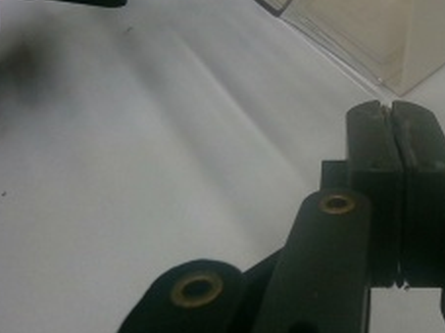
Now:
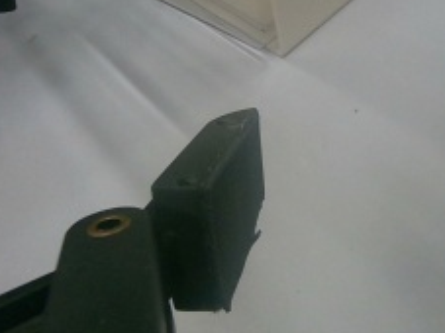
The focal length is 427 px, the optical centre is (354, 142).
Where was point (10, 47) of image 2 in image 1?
[105, 36]
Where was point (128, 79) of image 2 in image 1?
[229, 92]
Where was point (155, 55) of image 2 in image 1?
[258, 70]
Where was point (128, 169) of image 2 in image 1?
[230, 196]
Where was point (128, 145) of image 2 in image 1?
[230, 169]
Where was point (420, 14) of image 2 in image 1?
out of view
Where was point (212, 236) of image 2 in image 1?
on the gripper
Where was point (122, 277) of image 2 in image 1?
on the gripper
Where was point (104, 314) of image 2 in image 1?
on the gripper
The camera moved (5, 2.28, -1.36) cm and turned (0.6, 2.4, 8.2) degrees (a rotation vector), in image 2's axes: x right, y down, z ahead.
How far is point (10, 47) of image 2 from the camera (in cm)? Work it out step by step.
Match in image 1: (105, 36)
Lens distortion: small
With the camera's turn undone = (105, 36) rotated by (-0.6, -2.4, -8.2) degrees = (68, 77)
Disparity in x = 68 - 10 = 58 px
Pixels from centre = 68 - 354 = -286 px
Depth = (focal length * move right - pixels from centre * move ahead) / disparity = (427 * 5 - (-286) * (-1.36)) / 58 = (2135 - 388.96) / 58 = 1746.04 / 58 = 30.1 cm
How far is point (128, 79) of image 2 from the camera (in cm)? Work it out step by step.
Match in image 1: (229, 92)
Lens distortion: small
With the camera's turn undone = (229, 92) rotated by (-0.6, -2.4, -8.2) degrees = (204, 116)
Disparity in x = 204 - 128 = 76 px
Pixels from centre = 204 - 354 = -150 px
Depth = (focal length * move right - pixels from centre * move ahead) / disparity = (427 * 5 - (-150) * (-1.36)) / 76 = (2135 - 204) / 76 = 1931 / 76 = 25.4 cm
